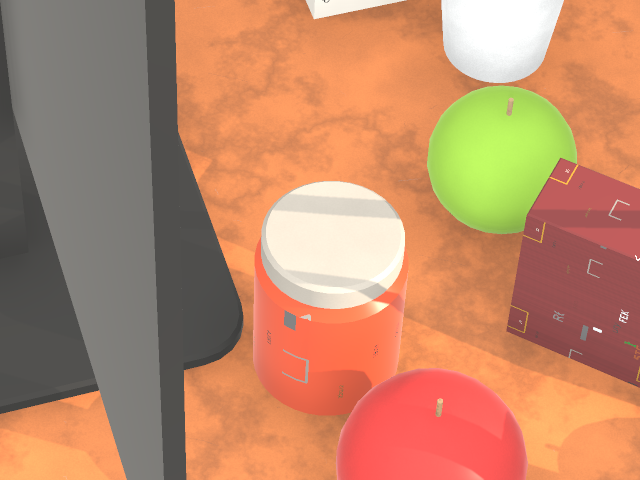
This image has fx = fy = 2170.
How much deeper does the spot at pixel (500, 113) sit in the image than the spot at pixel (121, 457)?
=> 17.5cm.
Which object has the greater depth, the spot at pixel (422, 331) or the spot at pixel (173, 120)?
=> The spot at pixel (422, 331).
Camera distance of the jar seen at (328, 296)?
=> 93.3cm.
Measure the spot at pixel (121, 457) to the spot at pixel (563, 320), straight line.
=> 24.9cm.
Tell me the distance between the camera and the spot at pixel (33, 232).
=> 105.6cm.
